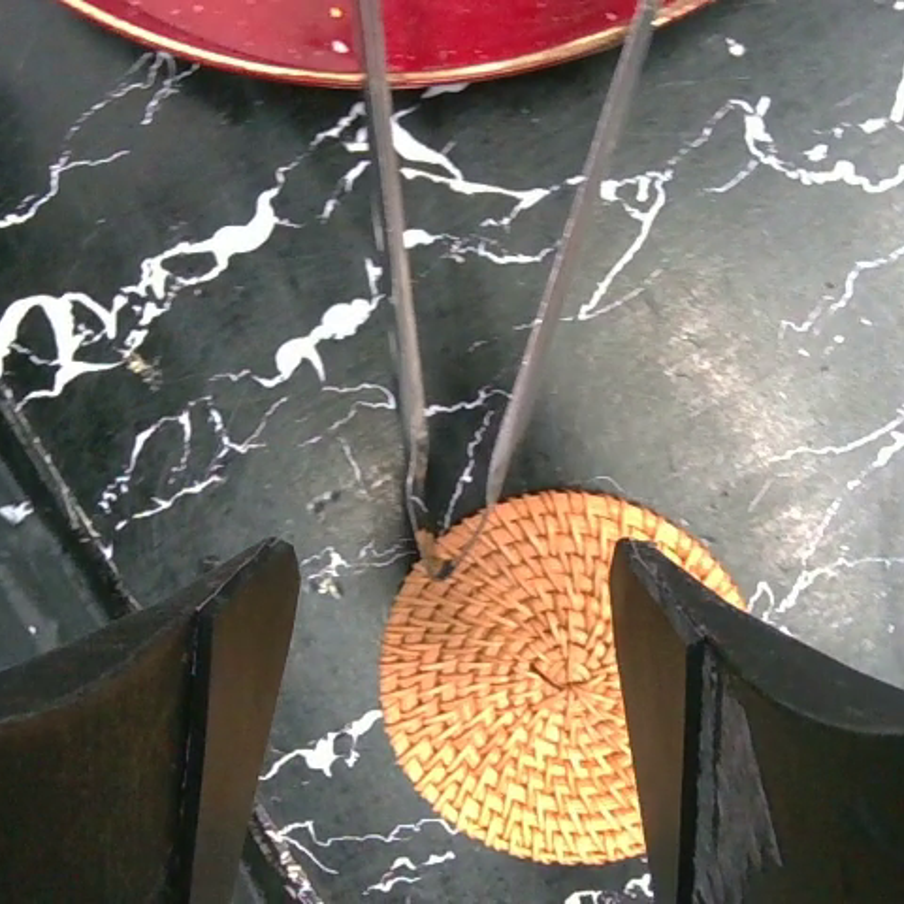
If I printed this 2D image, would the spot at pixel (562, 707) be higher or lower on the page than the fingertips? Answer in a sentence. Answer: The spot at pixel (562, 707) is lower in the 2D image.
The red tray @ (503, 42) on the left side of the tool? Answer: no
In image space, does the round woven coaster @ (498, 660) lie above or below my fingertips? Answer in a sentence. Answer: The round woven coaster @ (498, 660) appears below the fingertips in the shot.
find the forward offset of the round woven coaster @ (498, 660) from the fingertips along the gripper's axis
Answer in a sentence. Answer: Looking down the gripper's axis, the fingertips are behind the round woven coaster @ (498, 660) by 13 mm.
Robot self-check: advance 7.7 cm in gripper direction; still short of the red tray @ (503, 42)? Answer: yes
